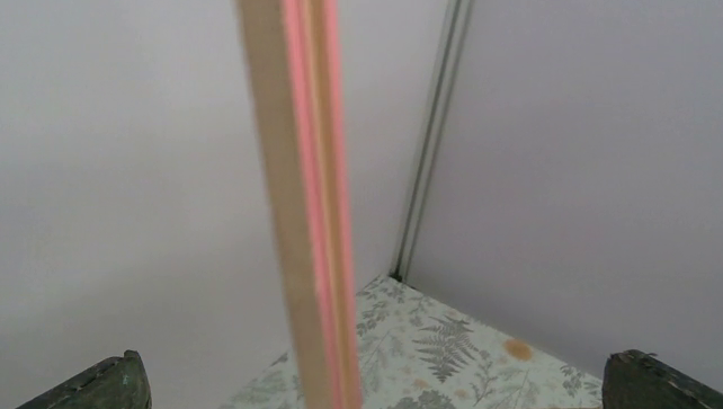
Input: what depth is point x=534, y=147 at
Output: The camera is 75 centimetres from point x=534, y=147.
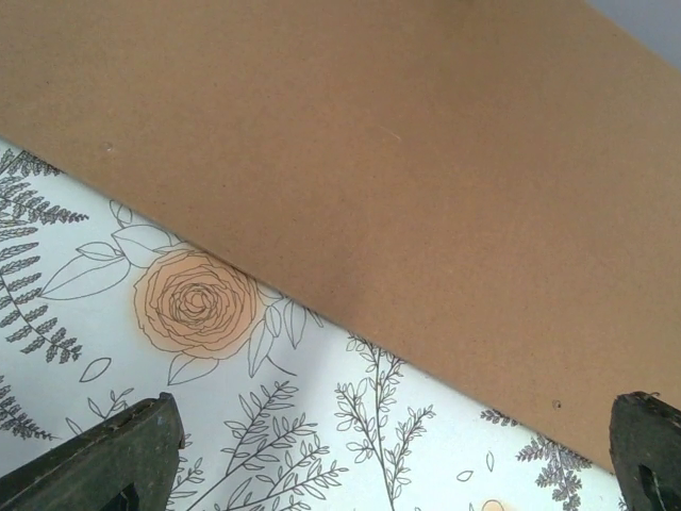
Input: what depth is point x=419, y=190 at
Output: The camera is 20 centimetres from point x=419, y=190.
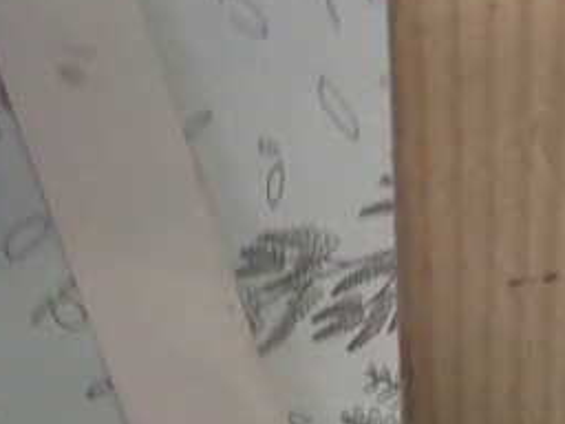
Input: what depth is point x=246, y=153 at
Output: The camera is 18 centimetres from point x=246, y=153.
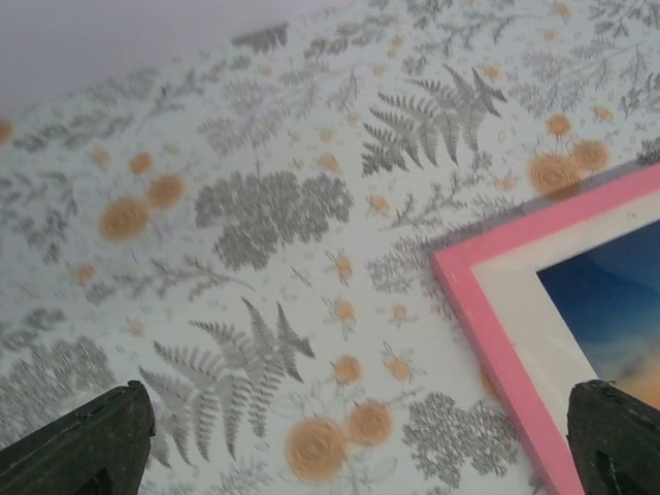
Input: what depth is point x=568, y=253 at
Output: The camera is 33 centimetres from point x=568, y=253.
